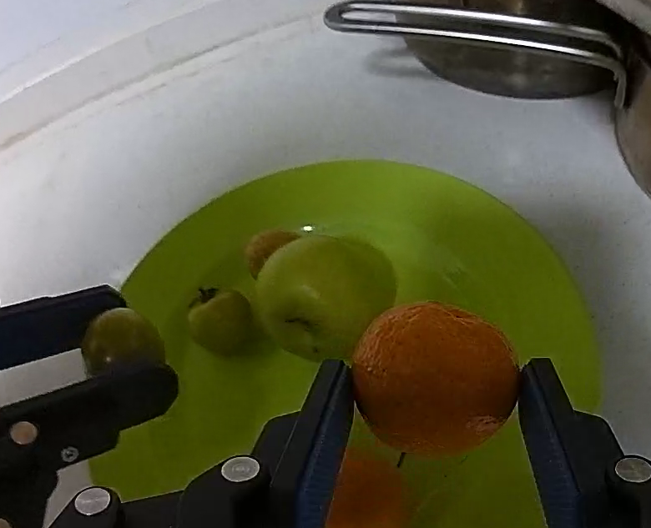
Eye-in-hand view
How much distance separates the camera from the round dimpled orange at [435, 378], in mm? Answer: The depth is 106 millimeters.
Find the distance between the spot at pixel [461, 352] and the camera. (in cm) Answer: Maybe 10.7 centimeters.
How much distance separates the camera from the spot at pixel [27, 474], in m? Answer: That's 0.094 meters.
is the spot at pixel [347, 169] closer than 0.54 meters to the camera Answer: yes
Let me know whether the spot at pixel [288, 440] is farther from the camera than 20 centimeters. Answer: no
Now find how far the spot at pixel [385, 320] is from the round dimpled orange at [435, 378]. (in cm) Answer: Close to 2.1 centimeters.
